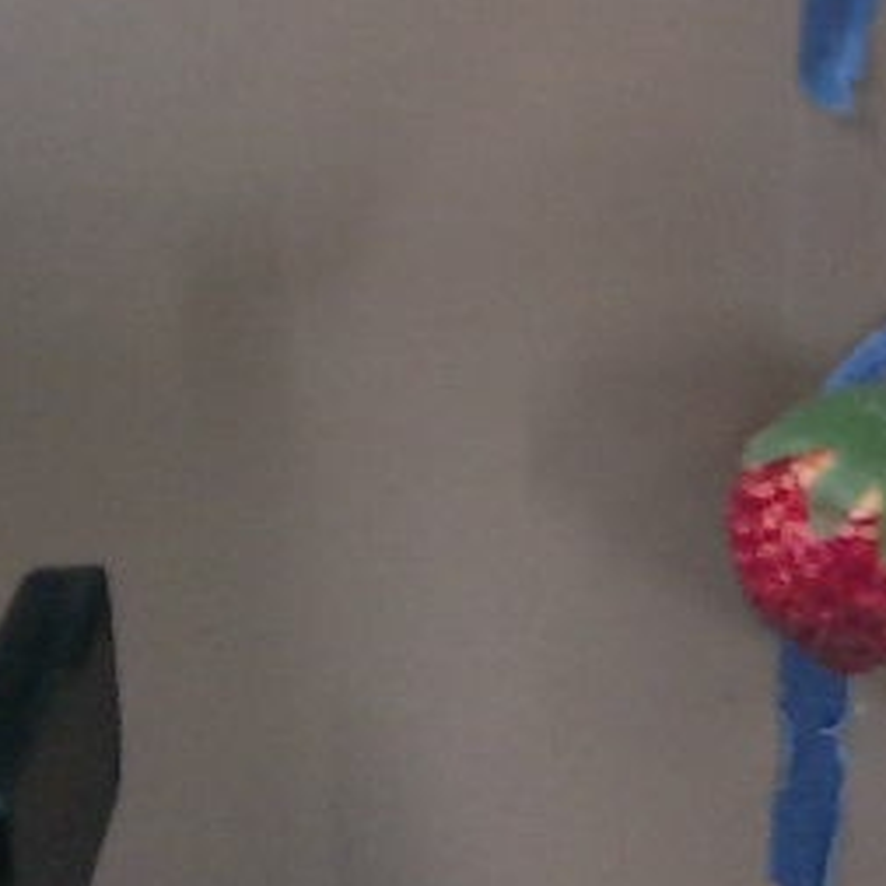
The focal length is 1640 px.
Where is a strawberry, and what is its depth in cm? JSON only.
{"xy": [863, 495], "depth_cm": 19.0}
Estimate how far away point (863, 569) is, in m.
0.19
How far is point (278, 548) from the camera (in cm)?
21.8
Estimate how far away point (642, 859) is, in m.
0.23
